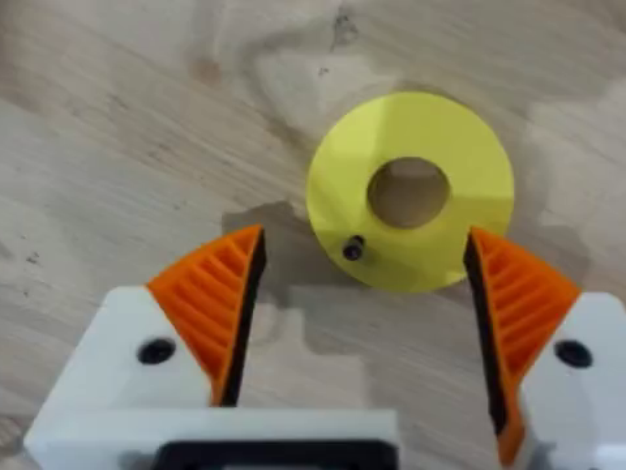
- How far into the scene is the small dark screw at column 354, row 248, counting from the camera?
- About 21.3 centimetres from the camera.
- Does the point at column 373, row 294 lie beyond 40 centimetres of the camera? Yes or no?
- no
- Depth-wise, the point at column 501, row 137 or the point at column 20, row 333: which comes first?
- Pretty sure it's the point at column 501, row 137.
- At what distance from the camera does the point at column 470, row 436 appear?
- I'd estimate 25.9 centimetres.
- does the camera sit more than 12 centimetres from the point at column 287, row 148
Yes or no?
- yes
